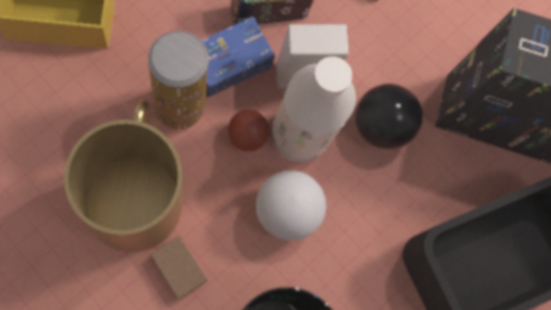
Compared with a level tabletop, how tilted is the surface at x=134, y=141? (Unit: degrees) 90
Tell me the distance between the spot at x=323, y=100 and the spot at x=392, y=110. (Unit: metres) 0.118
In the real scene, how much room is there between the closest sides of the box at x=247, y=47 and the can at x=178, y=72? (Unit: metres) 0.004
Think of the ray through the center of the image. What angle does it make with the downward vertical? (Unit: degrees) 17
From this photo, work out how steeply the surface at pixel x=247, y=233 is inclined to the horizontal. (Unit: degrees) 0
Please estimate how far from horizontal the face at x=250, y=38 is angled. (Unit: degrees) 0
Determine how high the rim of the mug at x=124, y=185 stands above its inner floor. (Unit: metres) 0.115
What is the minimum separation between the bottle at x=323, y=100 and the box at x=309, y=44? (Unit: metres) 0.020
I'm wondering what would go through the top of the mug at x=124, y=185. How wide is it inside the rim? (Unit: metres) 0.092
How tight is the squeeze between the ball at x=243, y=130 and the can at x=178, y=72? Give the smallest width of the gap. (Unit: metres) 0.029
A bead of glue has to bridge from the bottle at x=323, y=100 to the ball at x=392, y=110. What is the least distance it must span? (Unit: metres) 0.021
